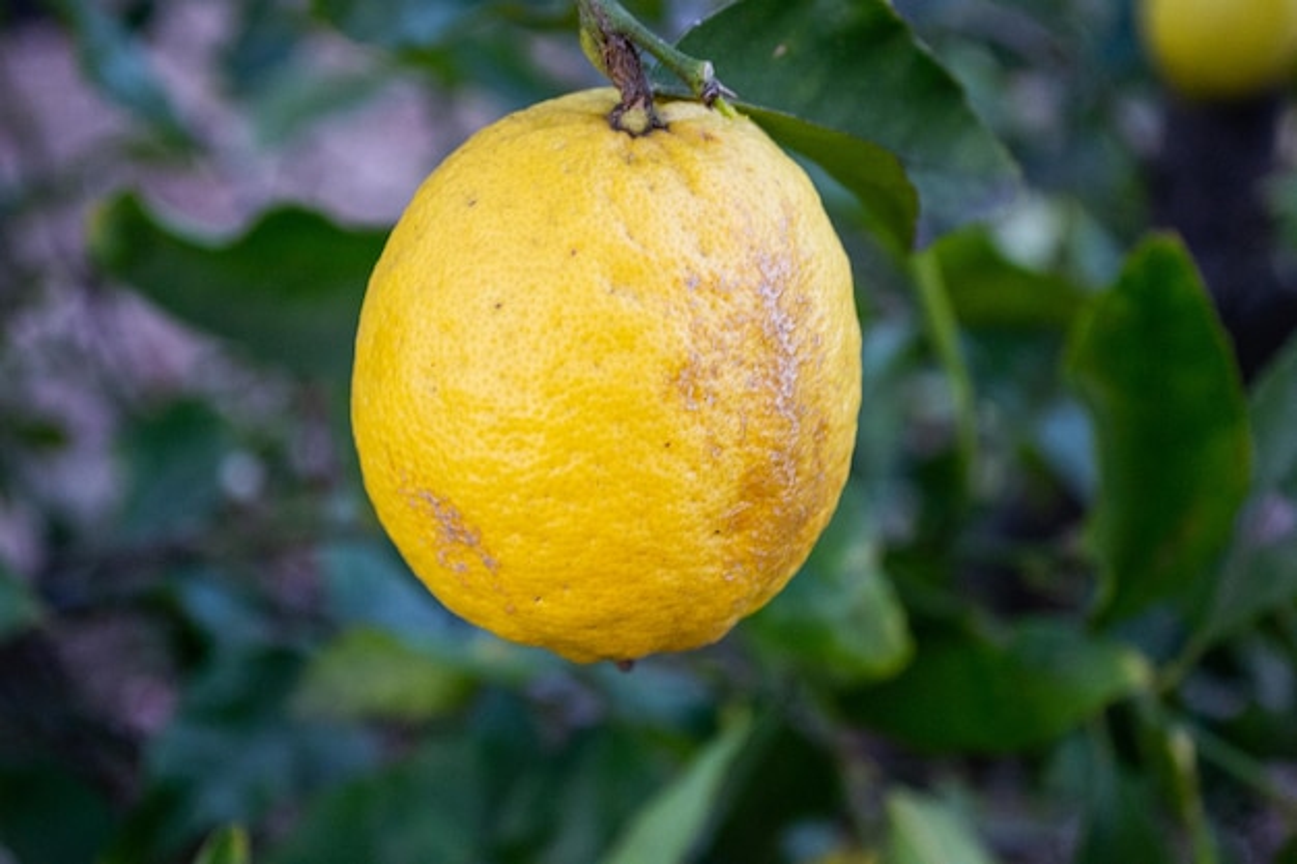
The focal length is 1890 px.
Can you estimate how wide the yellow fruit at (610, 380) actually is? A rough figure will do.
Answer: 70 mm.
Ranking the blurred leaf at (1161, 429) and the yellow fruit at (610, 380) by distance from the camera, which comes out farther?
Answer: The blurred leaf.
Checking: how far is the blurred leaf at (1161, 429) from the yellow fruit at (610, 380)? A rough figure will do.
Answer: 162 mm.
